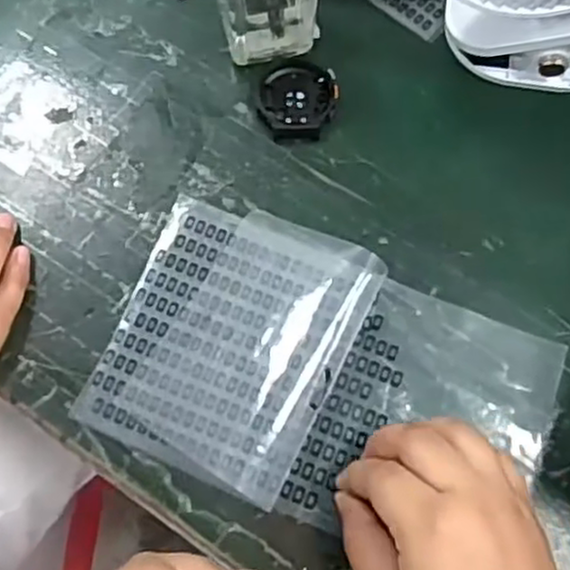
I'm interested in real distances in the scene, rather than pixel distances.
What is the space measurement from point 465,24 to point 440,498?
0.283 metres

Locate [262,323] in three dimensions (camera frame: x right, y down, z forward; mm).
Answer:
(-12, 20, 386)

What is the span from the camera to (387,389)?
37.8cm

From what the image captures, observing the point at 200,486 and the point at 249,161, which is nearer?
the point at 200,486

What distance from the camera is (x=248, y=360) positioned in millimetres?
380

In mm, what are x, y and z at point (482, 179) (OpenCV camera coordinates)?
(118, -64, 419)

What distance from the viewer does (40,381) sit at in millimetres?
378

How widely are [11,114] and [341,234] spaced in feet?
0.698

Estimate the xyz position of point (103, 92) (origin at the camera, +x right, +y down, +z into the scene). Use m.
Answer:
(-0.112, -0.120, 0.427)

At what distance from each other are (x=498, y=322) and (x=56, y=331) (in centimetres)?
24.0

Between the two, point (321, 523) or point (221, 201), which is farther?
point (221, 201)

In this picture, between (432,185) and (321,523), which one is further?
(432,185)

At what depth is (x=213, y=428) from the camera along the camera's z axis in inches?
14.59

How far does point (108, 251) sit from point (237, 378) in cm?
10.2

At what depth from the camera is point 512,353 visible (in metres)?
0.383

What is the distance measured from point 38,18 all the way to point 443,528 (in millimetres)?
380

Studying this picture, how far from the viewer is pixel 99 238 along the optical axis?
1.313ft

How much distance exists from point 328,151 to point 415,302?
10.3cm

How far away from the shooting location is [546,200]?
418 mm

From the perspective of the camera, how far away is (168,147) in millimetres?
416

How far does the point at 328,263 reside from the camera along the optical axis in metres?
0.395
